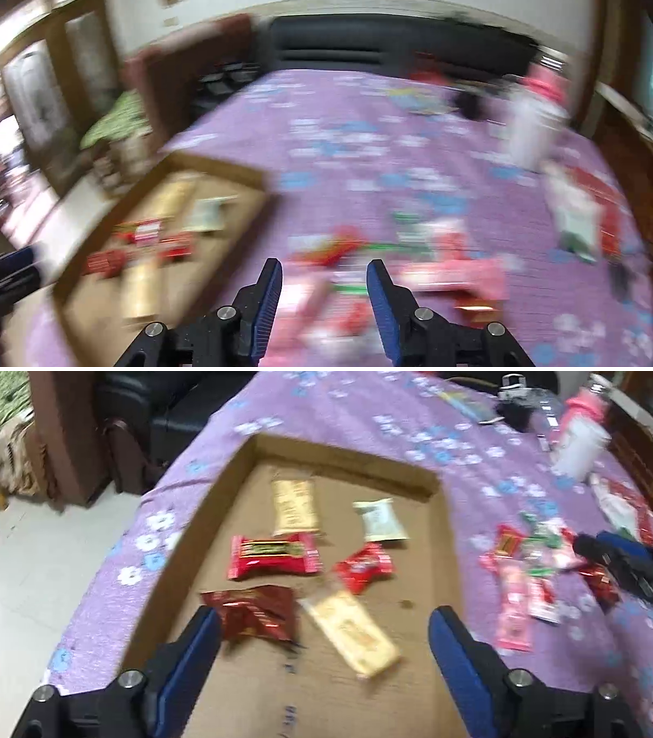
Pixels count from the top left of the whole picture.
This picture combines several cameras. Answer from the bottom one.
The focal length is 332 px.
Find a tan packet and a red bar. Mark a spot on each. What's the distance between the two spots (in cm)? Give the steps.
Tan packet: at (294, 506), depth ≈ 29.4 cm
Red bar: at (274, 554), depth ≈ 24.4 cm
Offset across the image ≈ 4.0 cm
Depth offset = 29.4 - 24.4 = 5.0 cm
Total distance = √(offset across the image² + depth offset²) = √(4.0² + 5.0²) = 6.4 cm
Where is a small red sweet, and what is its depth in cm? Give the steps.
Location: (362, 567)
Edge pixels: (354, 553), (374, 581)
Size in the image = √((374 - 354)² + (581 - 553)²) = 34 px
Real size ≈ 2.8 cm
Depth = focal length × real size / size in the image = 332 × 2.8 / 34 = 27.3 cm
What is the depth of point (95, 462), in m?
1.133
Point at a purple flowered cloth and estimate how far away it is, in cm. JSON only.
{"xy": [328, 396], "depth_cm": 49.3}
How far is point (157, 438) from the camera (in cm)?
107.3
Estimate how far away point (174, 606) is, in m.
0.208
